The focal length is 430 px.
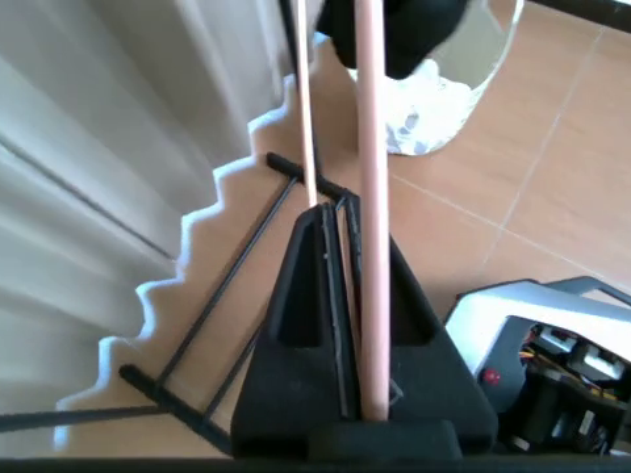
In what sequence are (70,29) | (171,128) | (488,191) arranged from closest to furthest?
(70,29) → (171,128) → (488,191)

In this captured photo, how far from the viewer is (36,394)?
3.582 ft

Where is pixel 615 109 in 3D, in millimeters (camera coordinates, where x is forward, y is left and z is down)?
(1345, -930, -394)

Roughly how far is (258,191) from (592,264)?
3.269 feet

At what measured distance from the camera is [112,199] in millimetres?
969

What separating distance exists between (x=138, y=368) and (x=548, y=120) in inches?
57.81

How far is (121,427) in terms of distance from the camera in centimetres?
119.9

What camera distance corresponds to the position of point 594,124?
1.338m

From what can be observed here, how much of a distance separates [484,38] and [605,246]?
0.663m

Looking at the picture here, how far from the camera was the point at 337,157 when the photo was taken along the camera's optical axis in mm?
1399

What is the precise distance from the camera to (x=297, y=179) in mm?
1365

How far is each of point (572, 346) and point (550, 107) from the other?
813 mm

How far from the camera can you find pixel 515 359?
89.0cm

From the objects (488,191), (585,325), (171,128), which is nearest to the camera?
(585,325)

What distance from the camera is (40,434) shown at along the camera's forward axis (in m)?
1.172

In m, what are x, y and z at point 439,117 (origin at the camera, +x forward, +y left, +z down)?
(1.020, -0.292, -0.281)

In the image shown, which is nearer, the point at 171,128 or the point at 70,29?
the point at 70,29

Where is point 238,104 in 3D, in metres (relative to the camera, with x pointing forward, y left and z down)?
(1.267, 0.229, -0.391)

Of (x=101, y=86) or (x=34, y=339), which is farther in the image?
(x=34, y=339)

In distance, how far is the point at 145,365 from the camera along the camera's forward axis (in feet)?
4.105

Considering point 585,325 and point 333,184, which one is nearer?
point 585,325

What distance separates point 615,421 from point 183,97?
113.4cm

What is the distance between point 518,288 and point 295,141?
819 millimetres
